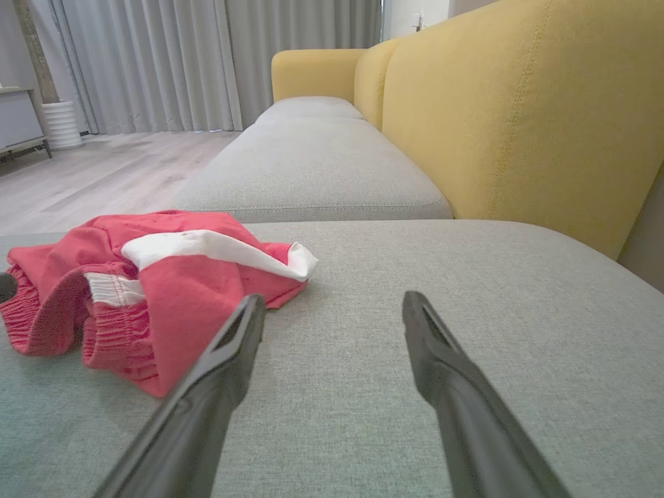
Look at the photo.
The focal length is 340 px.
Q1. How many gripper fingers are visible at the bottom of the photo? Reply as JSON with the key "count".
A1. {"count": 2}

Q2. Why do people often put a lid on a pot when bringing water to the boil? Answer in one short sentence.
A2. A lid keeps the heat in, so the water boils faster.

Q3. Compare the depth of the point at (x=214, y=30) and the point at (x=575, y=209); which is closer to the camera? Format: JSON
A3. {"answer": "point at (x=575, y=209)"}

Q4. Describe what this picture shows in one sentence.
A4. A gripper's two fingers reach over a grey-seated sofa with a yellow back, where a crumpled red and white garment lies, with curtains and a light floor behind.

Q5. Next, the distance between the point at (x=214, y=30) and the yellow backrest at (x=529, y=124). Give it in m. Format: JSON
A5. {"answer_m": 3.41}

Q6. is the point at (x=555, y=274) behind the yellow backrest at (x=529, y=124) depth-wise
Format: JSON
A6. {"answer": false}

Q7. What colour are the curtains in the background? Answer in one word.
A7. Grey

